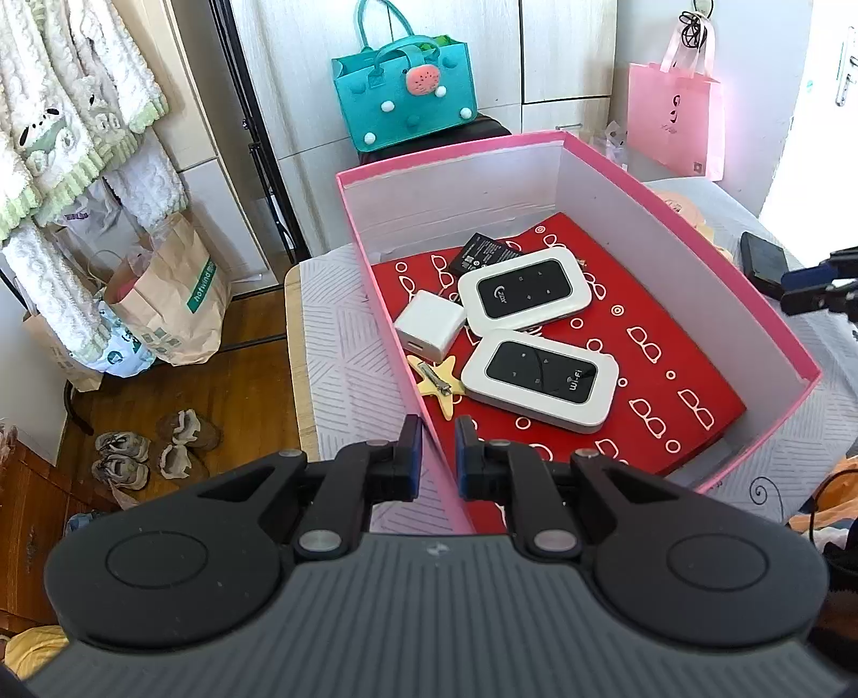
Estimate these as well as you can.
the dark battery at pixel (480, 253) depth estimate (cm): 34.0
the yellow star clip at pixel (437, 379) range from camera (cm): 25.9
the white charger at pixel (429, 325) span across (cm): 4.4
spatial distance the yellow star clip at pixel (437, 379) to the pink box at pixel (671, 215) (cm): 19.8
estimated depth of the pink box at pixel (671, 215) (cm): 23.3
